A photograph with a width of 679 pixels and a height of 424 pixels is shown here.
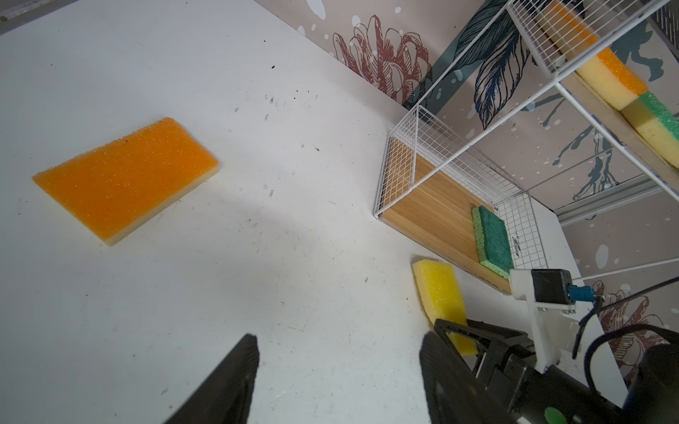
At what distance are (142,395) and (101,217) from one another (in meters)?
0.130

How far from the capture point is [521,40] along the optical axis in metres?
0.479

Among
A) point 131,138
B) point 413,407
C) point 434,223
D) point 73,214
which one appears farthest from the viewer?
point 434,223

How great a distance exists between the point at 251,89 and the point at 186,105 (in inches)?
3.80

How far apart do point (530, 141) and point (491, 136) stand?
0.337 ft

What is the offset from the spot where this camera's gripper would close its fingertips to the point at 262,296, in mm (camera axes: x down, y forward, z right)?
(34, 147, -75)

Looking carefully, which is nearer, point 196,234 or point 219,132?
point 196,234

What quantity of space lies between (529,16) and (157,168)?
16.27 inches

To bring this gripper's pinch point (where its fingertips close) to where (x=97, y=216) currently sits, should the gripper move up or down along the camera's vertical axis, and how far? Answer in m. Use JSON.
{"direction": "up", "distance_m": 0.044}

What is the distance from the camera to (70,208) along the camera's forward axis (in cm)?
18.3

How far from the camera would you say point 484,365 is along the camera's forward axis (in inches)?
9.54

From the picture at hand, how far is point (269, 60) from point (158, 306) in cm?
37.2

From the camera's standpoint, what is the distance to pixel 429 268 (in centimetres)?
34.0

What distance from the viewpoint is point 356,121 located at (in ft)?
1.480

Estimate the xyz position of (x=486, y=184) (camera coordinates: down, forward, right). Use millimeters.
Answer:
(-52, 601, 373)

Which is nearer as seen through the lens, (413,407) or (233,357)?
(233,357)

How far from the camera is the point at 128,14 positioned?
1.011 feet

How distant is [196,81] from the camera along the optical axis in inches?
12.37

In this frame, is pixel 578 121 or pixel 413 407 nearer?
pixel 413 407

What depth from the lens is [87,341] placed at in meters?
0.172

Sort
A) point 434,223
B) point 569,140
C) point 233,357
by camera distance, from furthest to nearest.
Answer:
point 569,140 > point 434,223 > point 233,357

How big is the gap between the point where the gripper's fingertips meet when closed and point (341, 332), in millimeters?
187

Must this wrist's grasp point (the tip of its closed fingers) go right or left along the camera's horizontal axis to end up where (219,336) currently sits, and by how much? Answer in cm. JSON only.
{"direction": "left", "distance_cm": 10.4}

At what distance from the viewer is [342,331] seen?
265 mm

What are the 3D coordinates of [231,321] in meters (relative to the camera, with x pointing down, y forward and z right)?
(0.099, 0.219, -0.098)

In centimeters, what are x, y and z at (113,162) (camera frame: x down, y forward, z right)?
(-3.6, 20.9, -19.7)

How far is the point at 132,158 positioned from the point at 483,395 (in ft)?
0.948
